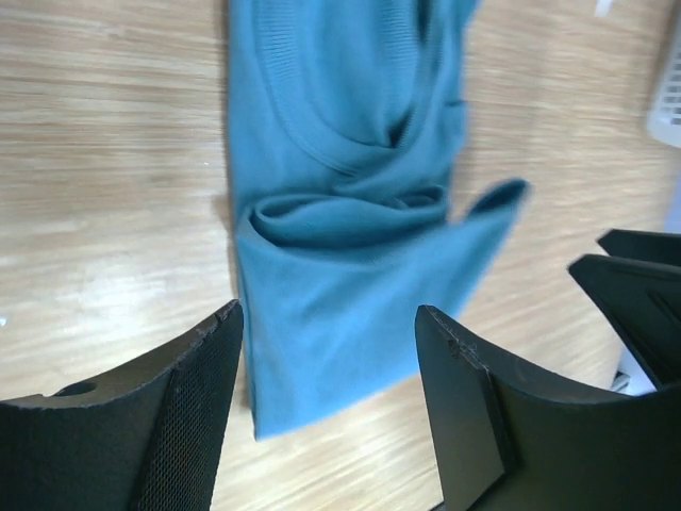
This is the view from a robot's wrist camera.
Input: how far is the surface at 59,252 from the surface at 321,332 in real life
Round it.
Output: Around 14 cm.
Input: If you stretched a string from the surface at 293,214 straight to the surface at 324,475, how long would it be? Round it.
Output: Around 23 cm.
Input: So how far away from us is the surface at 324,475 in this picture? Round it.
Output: Around 33 cm.
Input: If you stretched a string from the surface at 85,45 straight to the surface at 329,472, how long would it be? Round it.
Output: Around 32 cm.
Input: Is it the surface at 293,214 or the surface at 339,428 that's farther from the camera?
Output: The surface at 339,428.
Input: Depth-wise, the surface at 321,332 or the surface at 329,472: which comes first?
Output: The surface at 321,332.
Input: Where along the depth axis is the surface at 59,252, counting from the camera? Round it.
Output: Around 18 cm.
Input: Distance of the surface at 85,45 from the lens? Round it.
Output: Around 16 cm.
